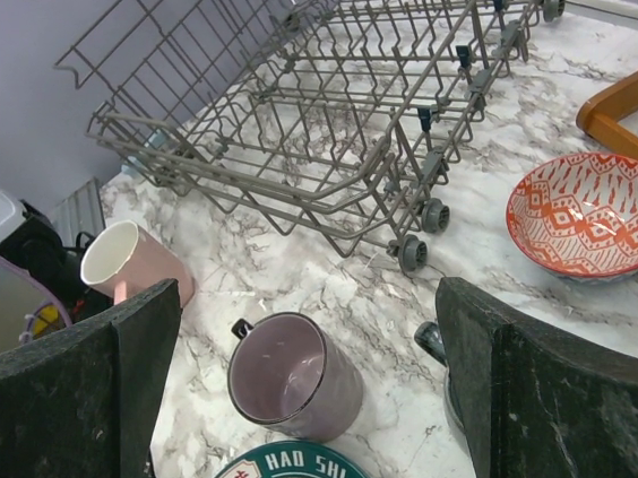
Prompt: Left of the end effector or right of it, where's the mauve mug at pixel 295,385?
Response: Left.

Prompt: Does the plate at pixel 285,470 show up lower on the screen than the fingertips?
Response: Yes.

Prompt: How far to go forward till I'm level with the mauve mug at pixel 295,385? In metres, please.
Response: 0.072 metres.

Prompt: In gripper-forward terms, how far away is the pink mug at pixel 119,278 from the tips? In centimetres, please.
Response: 17.8 centimetres.

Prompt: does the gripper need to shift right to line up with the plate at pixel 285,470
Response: No.

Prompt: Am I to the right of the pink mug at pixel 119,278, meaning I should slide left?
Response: Yes.

